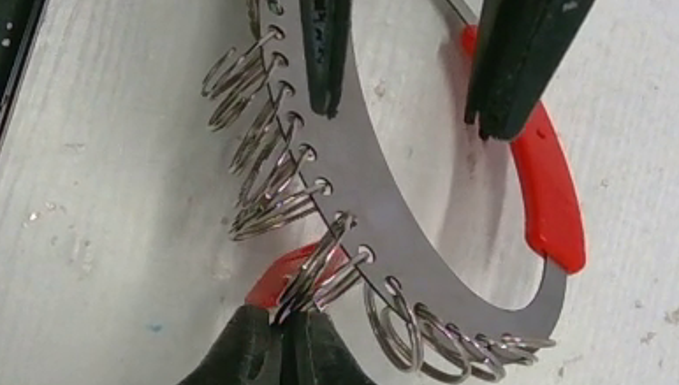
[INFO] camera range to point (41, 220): 194 millimeters
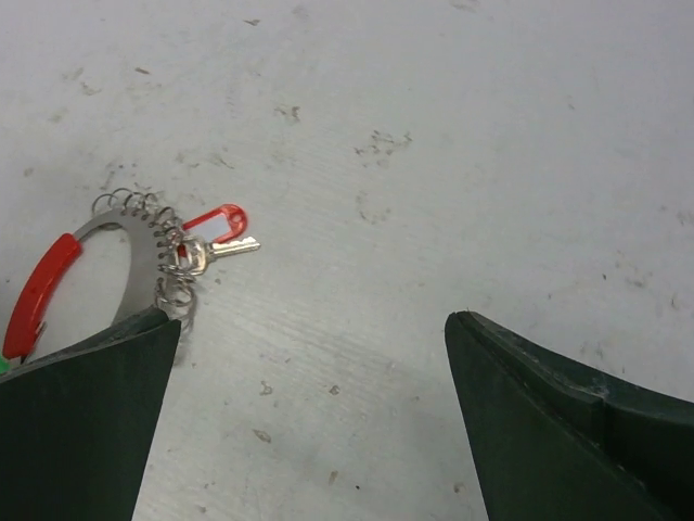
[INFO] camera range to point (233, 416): 249 millimeters
